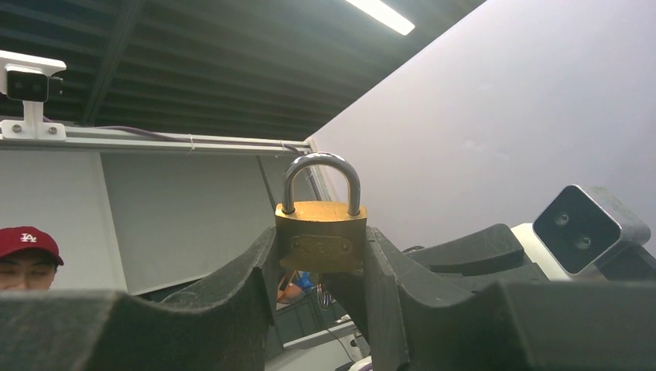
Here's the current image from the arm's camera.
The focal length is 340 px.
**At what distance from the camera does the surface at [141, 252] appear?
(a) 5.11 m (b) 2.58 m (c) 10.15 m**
b

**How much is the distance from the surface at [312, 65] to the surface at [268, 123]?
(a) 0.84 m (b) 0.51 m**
a

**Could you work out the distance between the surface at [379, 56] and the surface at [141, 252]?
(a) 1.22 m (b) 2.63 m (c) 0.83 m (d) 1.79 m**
b

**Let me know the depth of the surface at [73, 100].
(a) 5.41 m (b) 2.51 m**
b

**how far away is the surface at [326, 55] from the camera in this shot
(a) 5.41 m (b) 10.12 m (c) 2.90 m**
c

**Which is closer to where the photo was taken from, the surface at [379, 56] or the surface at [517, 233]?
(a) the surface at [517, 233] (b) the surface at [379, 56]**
a

